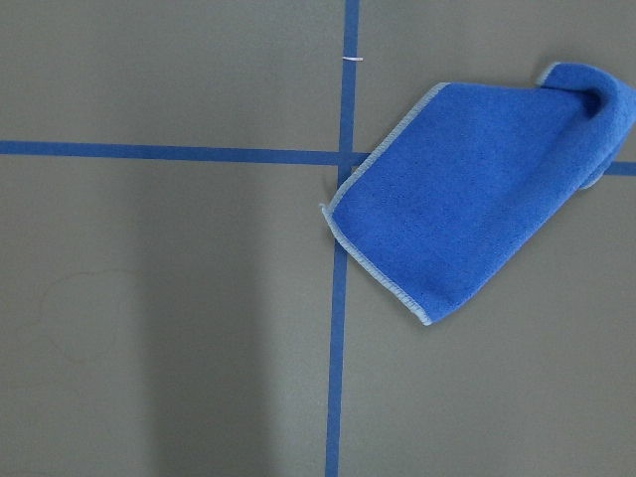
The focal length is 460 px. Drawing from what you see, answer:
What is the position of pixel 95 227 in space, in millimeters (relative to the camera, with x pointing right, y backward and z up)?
(-169, -348, 8)

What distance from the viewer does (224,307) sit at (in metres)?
0.35

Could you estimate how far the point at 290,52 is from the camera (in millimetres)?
337

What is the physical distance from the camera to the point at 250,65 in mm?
338

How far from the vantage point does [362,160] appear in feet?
1.13

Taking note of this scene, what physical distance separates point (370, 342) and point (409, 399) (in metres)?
0.06

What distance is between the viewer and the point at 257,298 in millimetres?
351

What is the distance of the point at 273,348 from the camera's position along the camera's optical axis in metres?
0.35

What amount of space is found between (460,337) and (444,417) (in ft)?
0.21

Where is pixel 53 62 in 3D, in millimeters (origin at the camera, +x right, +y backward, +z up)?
(-197, -340, 130)

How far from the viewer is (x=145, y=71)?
0.34m

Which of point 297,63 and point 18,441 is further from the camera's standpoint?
point 18,441

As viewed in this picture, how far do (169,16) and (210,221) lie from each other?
15.3cm

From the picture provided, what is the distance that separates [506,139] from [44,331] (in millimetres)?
376

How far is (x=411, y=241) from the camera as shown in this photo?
1.128 ft

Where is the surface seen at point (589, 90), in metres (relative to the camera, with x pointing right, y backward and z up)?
(0.184, -0.312, 0.100)

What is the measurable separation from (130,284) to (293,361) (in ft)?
0.45

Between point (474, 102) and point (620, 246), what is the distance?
0.515 feet

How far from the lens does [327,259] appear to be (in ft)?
1.15
